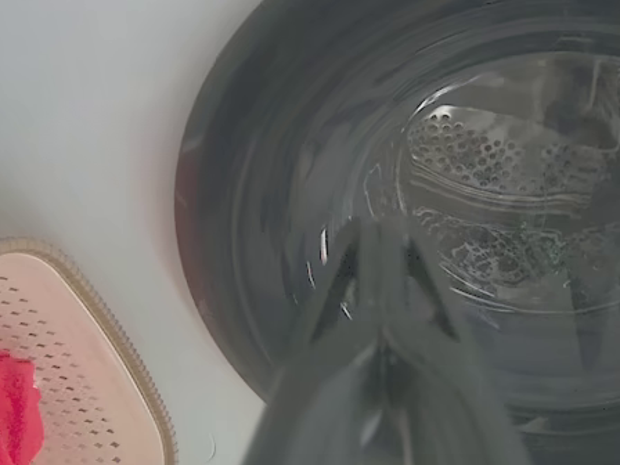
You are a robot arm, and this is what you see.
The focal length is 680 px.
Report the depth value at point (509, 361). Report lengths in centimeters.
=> 51.6
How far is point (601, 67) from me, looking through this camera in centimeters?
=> 37.8
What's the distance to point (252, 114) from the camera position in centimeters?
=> 39.9
